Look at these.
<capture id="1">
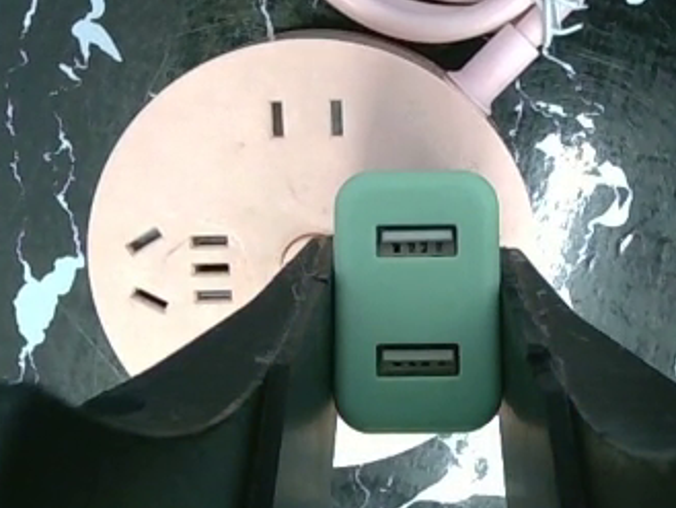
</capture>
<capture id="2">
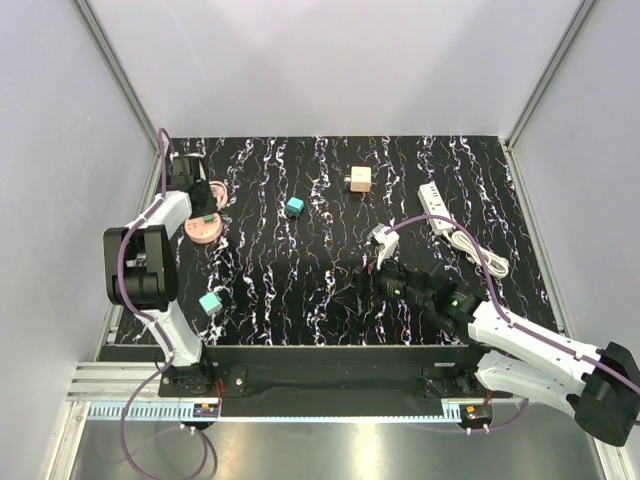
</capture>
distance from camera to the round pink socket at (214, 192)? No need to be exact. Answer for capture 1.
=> around 17 centimetres
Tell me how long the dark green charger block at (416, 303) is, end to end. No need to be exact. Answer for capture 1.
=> around 4 centimetres
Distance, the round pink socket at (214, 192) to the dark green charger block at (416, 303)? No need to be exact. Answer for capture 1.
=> around 6 centimetres
